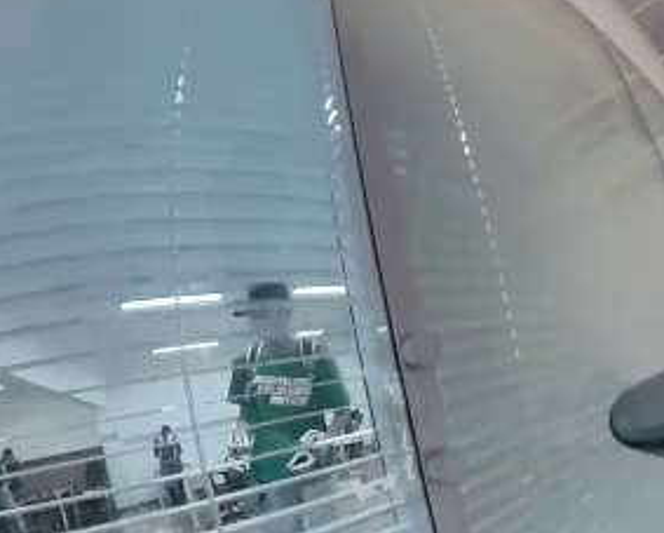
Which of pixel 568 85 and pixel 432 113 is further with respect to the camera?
pixel 568 85

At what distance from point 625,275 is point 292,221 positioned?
528mm

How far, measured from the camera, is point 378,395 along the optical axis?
0.827ft

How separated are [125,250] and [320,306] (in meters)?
0.14

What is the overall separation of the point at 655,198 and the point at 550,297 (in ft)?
2.10

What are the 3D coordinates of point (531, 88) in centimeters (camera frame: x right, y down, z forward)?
(31.6, -33.2, 55.8)

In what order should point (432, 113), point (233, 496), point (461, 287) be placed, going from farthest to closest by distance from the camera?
point (432, 113)
point (461, 287)
point (233, 496)

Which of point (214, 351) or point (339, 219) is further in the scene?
point (339, 219)

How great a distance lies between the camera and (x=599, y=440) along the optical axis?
0.31 m

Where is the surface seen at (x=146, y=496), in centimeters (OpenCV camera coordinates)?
(-12.2, 12.7, 18.5)

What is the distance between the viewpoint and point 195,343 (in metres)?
0.24

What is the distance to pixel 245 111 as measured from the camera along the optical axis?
326 mm

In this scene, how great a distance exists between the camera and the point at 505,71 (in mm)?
541

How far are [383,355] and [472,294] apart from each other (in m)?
0.12

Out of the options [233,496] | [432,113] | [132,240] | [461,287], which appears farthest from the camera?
[432,113]

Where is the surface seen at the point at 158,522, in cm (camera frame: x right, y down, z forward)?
(-11.7, 14.2, 17.9)

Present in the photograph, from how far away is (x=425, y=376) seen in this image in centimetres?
26.2

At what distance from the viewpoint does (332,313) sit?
27.2 centimetres

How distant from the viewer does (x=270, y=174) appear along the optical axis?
30.7 cm

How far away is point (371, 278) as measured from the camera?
0.957 ft

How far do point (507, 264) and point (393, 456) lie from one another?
244 millimetres

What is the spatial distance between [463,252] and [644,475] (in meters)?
0.43

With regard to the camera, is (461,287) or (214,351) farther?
(461,287)
